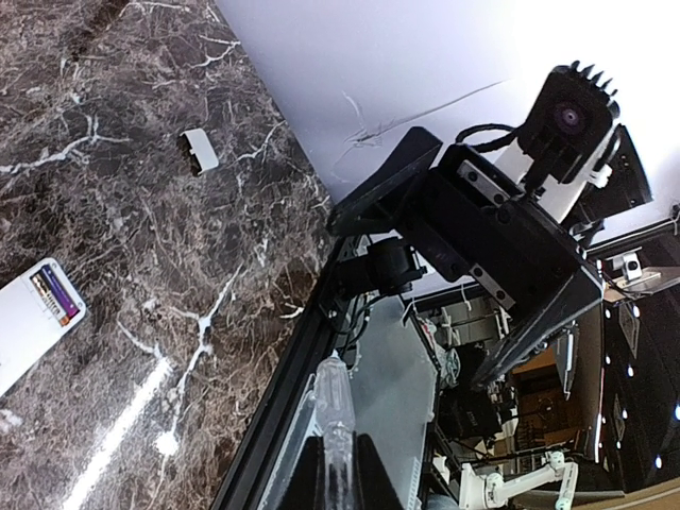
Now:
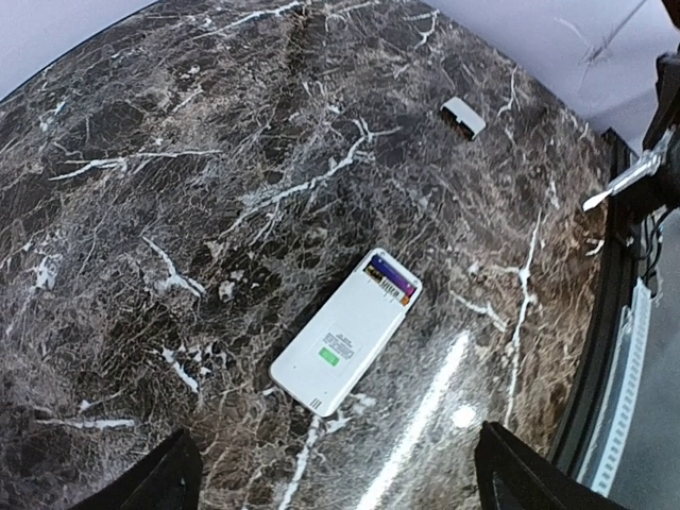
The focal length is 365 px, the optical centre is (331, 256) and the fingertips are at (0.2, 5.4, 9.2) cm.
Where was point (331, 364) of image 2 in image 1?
out of view
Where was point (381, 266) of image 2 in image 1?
[49, 278]
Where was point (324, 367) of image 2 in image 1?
out of view
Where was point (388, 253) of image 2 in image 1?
[61, 266]
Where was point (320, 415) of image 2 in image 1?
out of view
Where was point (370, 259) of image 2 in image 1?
[39, 268]
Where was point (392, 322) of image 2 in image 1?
[46, 340]
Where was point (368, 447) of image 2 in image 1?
[12, 470]
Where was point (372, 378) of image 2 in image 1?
[20, 396]
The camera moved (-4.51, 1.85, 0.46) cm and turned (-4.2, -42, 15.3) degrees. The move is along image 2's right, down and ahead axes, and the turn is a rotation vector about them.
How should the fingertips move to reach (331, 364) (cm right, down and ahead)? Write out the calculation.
Match in image 1: out of view, so can't triangulate
Depth ≈ 24.9 cm
Right of the camera ≈ 0.0 cm
Down from the camera ≈ 7.6 cm
Offset = (right, down, depth) - fingertips = (0.0, 7.6, 24.9) - (0.2, 5.4, 9.2) = (-0.2, 2.2, 15.7) cm
Between the fingers? no
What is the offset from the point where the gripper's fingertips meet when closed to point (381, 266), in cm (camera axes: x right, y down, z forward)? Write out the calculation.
Match in image 1: (49, 278)
Lens distortion: too large to triangulate
Depth ≈ 29.2 cm
Right of the camera = (x - centre x) * depth / focal length = (381 - 331) * 29.2 / 365 = 4.0 cm
Down from the camera = (y - centre y) * depth / focal length = (266 - 256) * 29.2 / 365 = 0.8 cm
Offset = (right, down, depth) - fingertips = (4.0, 0.8, 29.2) - (0.2, 5.4, 9.2) = (3.8, -4.6, 20.0) cm
Between the fingers? no
